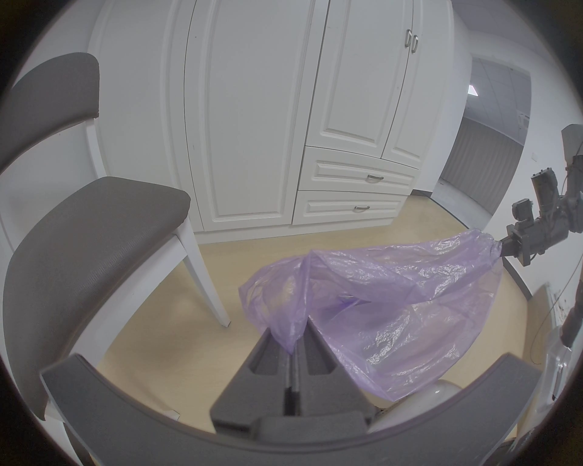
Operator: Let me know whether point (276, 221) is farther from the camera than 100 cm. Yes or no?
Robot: no
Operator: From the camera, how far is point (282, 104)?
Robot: 41.2 cm
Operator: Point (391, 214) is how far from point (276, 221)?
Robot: 78.7 cm
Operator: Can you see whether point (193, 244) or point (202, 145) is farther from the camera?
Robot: point (202, 145)
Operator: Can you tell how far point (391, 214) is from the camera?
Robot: 95.7 cm
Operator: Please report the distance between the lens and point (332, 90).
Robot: 41.1 cm
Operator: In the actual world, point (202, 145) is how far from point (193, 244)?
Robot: 38.1 cm
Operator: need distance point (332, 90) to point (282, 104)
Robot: 18.6 cm
